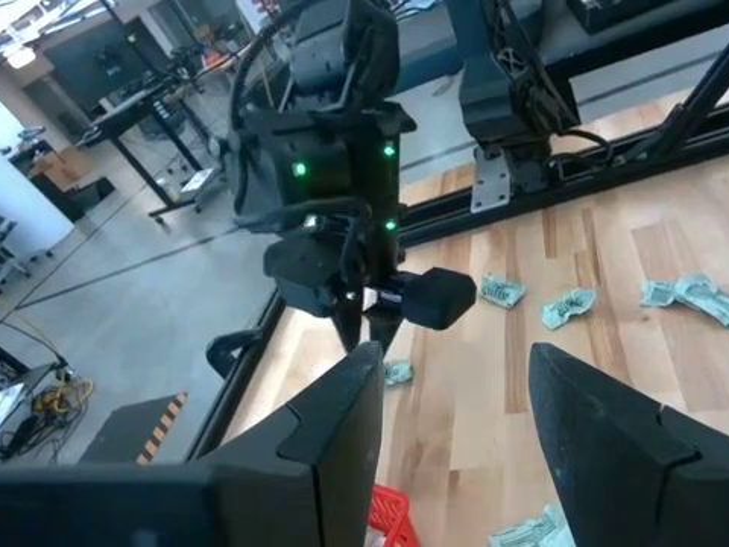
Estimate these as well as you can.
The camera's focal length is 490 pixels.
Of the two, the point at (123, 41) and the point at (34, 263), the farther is the point at (34, 263).
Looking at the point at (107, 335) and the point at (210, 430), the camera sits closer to the point at (210, 430).
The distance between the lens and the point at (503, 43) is 49.1 cm.
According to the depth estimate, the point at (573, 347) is 39.9 cm from the camera.
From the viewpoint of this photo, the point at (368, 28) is 33.0 cm away.
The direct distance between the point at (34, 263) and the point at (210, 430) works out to 513.3 cm.
